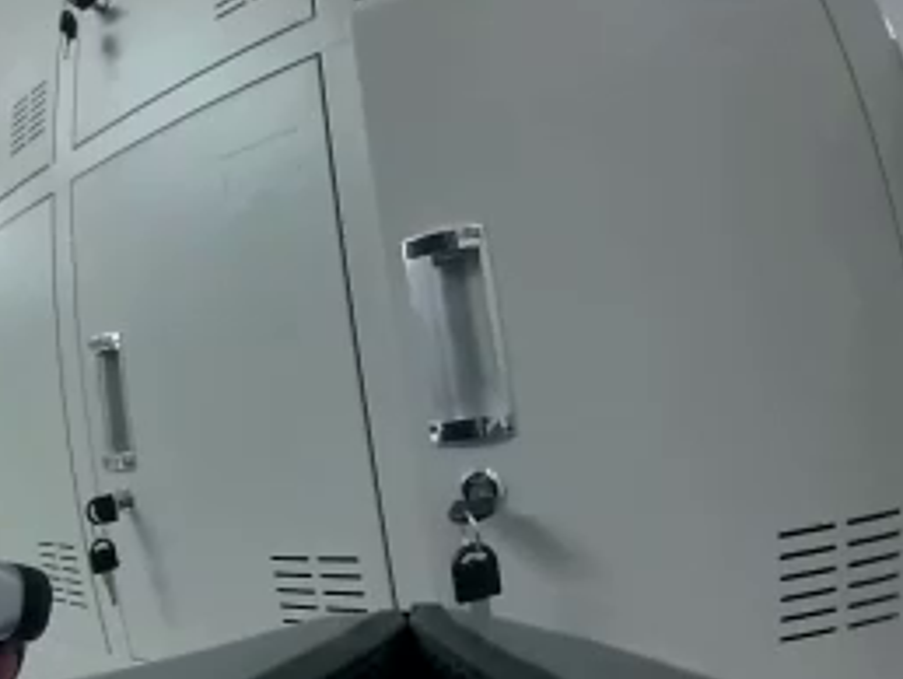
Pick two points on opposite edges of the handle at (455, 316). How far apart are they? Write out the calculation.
Actual size ~ 10.6 cm
Opposite edges: (441, 228), (475, 442)
Size in the image = sqrt((475 - 441)**2 + (442 - 228)**2) = 217 px
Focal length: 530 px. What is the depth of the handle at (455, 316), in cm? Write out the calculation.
Distance = focal length * actual size / size in the image = 530 * 10.6 / 217 = 25.9 cm
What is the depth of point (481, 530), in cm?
24.8
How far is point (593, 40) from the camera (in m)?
0.241
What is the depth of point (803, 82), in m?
0.205
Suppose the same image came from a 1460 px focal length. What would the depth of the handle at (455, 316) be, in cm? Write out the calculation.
Distance = focal length * actual size / size in the image = 1460 * 10.6 / 217 = 71.3 cm
